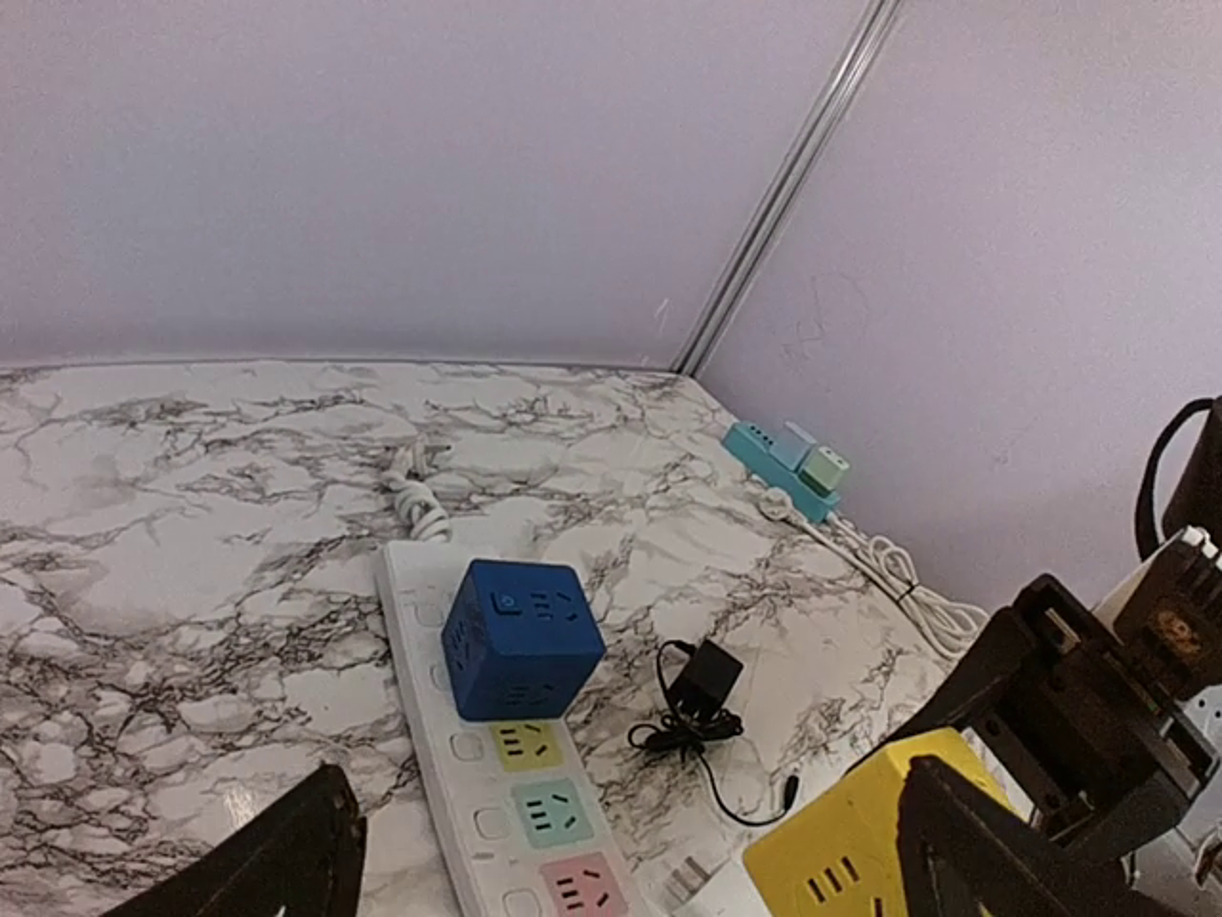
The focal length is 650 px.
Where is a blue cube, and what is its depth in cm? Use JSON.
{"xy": [524, 648], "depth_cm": 28.0}
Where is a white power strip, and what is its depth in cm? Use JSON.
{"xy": [527, 845], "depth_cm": 25.7}
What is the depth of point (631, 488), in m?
0.611
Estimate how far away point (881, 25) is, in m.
0.702
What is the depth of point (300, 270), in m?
0.510
